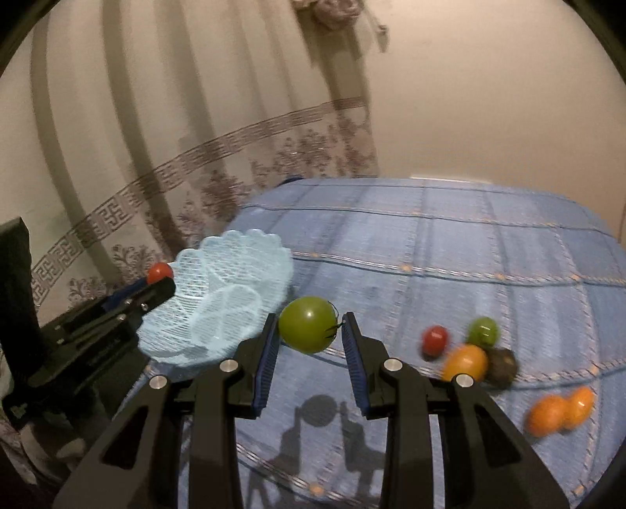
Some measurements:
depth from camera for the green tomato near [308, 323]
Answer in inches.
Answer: 4.2 in
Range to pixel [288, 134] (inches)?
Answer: 25.1 in
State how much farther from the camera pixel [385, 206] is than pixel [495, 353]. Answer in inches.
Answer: 10.2 in
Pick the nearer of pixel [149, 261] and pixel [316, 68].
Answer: pixel [149, 261]
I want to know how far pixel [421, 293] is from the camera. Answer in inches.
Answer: 9.9 in
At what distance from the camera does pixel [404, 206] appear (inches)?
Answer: 15.6 in
